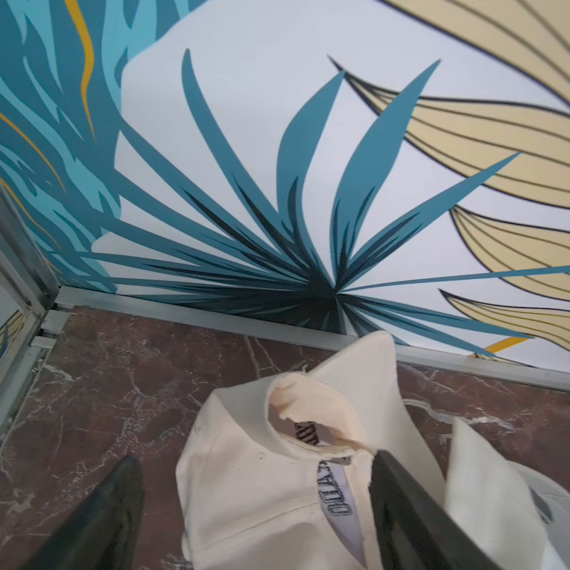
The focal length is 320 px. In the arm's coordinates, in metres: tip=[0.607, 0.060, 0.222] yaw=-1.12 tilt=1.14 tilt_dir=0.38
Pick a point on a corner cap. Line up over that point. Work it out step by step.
Corner cap: at (259, 493)
Going straight down, the gripper lands at: (218, 514)
Error right in the image ~ 0.031 m
Error up in the image ~ 0.014 m
Image right, in the arm's axes = (cos(yaw), sin(yaw)) = (cos(-1.12), sin(-1.12)) = (0.436, -0.900)
Image up, in the arm's axes = (-sin(yaw), cos(yaw)) = (0.900, 0.436)
Move = error right * image right + error up * image up = 0.031 * (0.436, -0.900) + 0.014 * (0.900, 0.436) = (0.026, -0.022) m
New position = tip + move = (0.607, 0.060) + (0.026, -0.022) = (0.633, 0.038) m
Distance to move = sqrt(0.026**2 + (-0.022)**2) = 0.034 m
Lined up before the move (within 0.02 m)? 0.034 >= 0.02, so no
